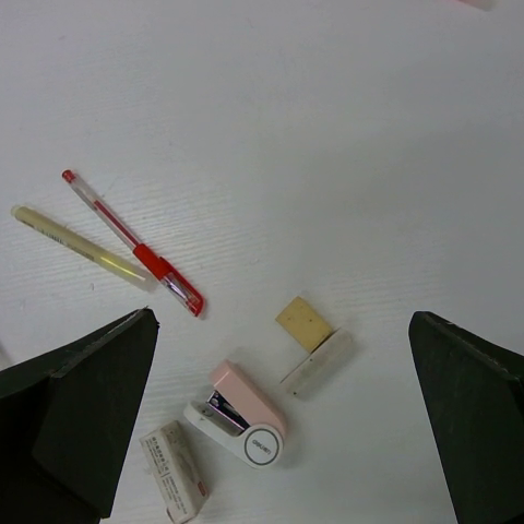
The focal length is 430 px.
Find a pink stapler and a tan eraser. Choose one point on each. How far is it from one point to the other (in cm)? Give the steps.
Pink stapler: pixel (246, 419), depth ≈ 25.8 cm
Tan eraser: pixel (305, 321), depth ≈ 27.8 cm
Offset across the image ≈ 6.7 cm
Depth offset = 27.8 - 25.8 = 2.0 cm
Straight-line distance = √(offset across the image² + depth offset²) = √(6.7² + 2.0²) = 7.0 cm
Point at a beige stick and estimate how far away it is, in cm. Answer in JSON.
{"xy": [82, 246], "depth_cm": 30.2}
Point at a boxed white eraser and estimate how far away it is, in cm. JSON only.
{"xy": [176, 471], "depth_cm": 25.1}
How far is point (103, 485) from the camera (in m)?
0.11
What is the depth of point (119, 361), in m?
0.12
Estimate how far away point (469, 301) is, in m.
0.28
